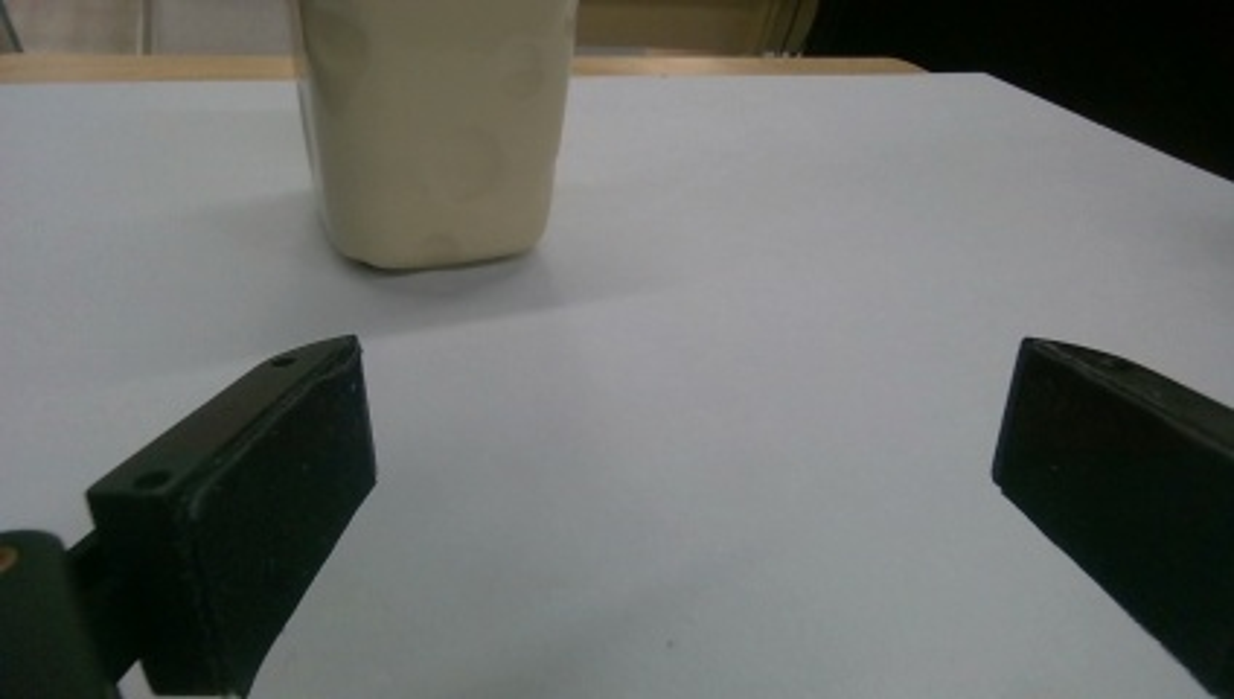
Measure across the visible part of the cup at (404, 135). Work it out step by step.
True size ≈ 8.5 cm
Opposite edges: (304, 135), (560, 135)
Size in pixels = 560 - 304 = 256 px
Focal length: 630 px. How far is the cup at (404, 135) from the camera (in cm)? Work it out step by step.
Distance = focal length * true size / size in pixels = 630 * 8.5 / 256 = 20.9 cm
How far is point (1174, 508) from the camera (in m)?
0.068
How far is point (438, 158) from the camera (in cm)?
20.2
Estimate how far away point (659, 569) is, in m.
0.162
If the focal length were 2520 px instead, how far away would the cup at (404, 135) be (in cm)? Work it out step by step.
Distance = focal length * true size / size in pixels = 2520 * 8.5 / 256 = 83.7 cm
